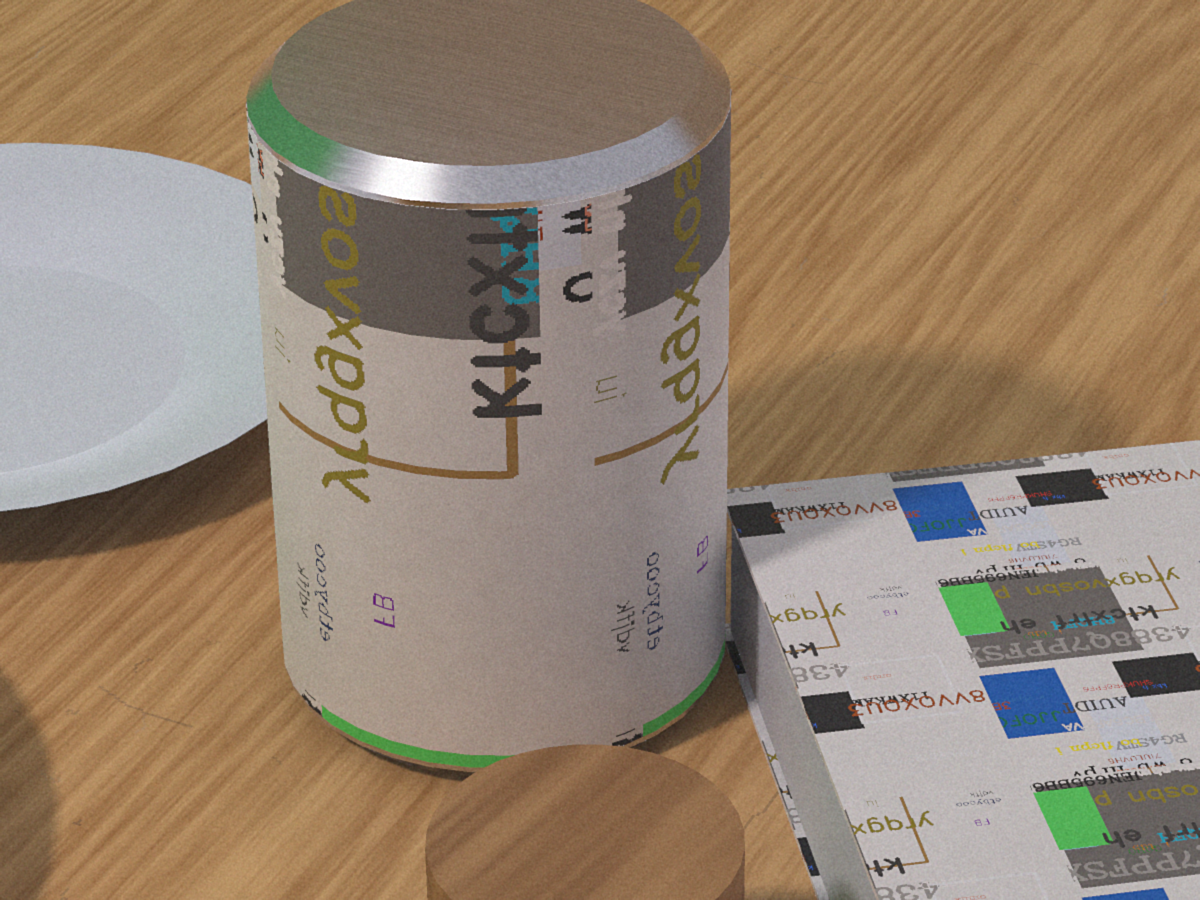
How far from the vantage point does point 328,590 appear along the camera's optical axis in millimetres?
565

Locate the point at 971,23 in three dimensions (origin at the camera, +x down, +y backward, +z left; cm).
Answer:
(-9.7, -81.6, -8.4)

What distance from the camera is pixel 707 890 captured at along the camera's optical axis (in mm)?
483

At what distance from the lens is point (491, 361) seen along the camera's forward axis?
20.87 inches

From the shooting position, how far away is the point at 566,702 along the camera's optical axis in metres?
0.565

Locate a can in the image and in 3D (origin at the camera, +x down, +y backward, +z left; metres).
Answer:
(495, 370), at (-0.012, -0.531, 0.015)

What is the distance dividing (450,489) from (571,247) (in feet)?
0.147

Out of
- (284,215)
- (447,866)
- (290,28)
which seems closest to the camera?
(447,866)

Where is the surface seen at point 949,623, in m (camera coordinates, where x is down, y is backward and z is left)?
(0.027, -0.562, -0.055)

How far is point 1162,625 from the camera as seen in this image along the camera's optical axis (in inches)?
22.08

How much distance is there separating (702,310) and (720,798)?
84 mm

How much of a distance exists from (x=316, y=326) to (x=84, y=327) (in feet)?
0.537

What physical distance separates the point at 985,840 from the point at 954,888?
0.040 ft

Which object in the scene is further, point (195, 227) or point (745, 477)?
point (195, 227)

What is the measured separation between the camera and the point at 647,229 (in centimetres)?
52.8

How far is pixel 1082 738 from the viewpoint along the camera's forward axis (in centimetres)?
53.6

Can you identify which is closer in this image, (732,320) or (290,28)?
(732,320)

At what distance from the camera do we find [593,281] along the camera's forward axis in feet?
1.729
